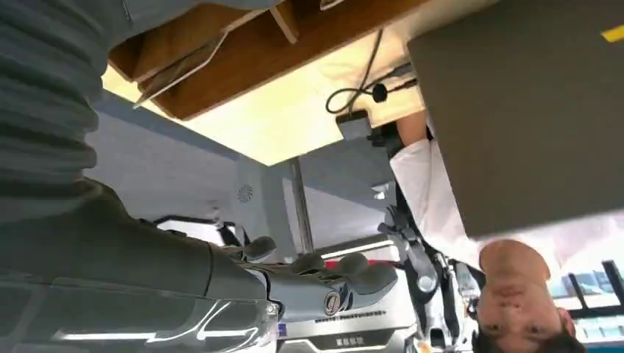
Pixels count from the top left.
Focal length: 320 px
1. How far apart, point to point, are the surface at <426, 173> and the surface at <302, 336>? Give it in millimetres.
Best guess: 8219 millimetres.
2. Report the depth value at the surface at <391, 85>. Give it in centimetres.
The camera is 45.2 centimetres from the surface at <391, 85>.
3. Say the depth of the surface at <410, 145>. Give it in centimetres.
Close to 100.1 centimetres.
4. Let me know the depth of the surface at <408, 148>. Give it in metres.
The camera is 1.003 metres from the surface at <408, 148>.
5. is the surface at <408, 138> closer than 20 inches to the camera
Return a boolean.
false
